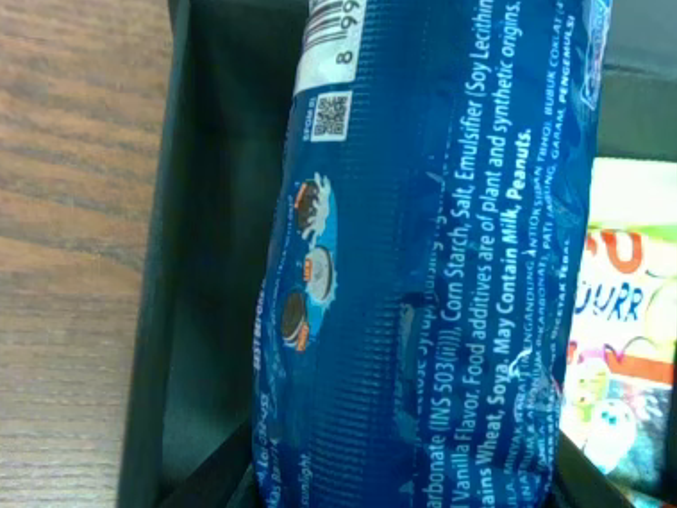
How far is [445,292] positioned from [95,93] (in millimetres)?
196

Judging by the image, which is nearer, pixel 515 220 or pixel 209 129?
pixel 515 220

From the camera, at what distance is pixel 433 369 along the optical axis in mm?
63

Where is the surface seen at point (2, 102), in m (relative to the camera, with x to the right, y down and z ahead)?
(-0.117, -0.053, 0.213)

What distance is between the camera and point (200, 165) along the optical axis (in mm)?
208

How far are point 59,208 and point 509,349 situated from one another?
0.186 m

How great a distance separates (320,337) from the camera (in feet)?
0.223

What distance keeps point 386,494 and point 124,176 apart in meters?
0.180

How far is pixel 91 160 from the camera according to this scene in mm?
214

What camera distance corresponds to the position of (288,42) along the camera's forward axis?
0.163 m

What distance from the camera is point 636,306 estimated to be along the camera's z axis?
209mm

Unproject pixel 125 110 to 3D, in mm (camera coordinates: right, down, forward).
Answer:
(-77, -53, 220)

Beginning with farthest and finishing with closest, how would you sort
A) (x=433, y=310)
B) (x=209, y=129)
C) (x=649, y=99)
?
(x=209, y=129) > (x=649, y=99) > (x=433, y=310)

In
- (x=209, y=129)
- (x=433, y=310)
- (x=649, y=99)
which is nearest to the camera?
(x=433, y=310)

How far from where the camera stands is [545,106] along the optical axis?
66mm

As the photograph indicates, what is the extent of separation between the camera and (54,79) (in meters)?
0.218

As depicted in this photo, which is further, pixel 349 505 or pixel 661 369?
pixel 661 369

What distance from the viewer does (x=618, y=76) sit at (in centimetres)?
16.8

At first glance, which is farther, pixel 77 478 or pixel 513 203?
pixel 77 478

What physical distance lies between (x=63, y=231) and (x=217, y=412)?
8.1 cm

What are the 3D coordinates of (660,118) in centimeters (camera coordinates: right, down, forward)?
(11.3, -4.7, 19.2)

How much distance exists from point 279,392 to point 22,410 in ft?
0.510

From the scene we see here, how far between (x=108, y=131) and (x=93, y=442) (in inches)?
4.22
